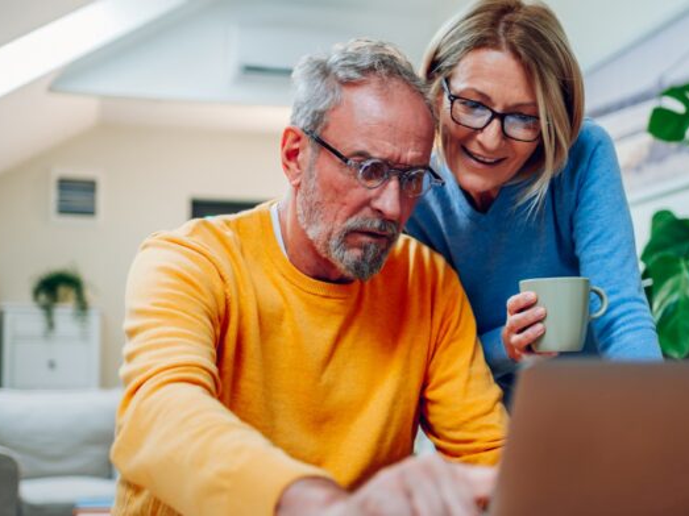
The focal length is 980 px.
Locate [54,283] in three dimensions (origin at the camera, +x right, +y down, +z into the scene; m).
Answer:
(-2.14, 0.19, 7.37)

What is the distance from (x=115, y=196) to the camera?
7.88 m

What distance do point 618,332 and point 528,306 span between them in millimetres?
177

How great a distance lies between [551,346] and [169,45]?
5.81m

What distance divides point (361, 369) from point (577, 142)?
497 millimetres

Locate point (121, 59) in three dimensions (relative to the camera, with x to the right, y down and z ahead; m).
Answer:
(-1.47, -1.31, 6.57)

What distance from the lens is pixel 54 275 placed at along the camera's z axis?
24.3ft

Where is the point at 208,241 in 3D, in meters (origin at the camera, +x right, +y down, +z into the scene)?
(-0.17, -0.02, 1.22)

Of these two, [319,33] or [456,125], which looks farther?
[319,33]

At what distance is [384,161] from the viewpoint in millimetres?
1149

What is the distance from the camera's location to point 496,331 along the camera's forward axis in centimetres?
143

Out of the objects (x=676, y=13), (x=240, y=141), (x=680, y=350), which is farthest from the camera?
(x=240, y=141)

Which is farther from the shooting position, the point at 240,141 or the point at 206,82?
the point at 240,141

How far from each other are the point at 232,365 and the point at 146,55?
18.7 ft

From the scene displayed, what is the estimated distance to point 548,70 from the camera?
1.31 meters

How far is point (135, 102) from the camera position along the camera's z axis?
6963 millimetres

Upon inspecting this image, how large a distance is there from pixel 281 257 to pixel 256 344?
0.44 ft

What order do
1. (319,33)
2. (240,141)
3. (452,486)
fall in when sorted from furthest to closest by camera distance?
(240,141) → (319,33) → (452,486)

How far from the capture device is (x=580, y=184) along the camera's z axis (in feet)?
4.71

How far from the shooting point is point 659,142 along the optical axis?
378 cm

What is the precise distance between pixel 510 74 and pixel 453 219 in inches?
11.2

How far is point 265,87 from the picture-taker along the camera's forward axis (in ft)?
21.9

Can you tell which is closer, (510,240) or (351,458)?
(351,458)
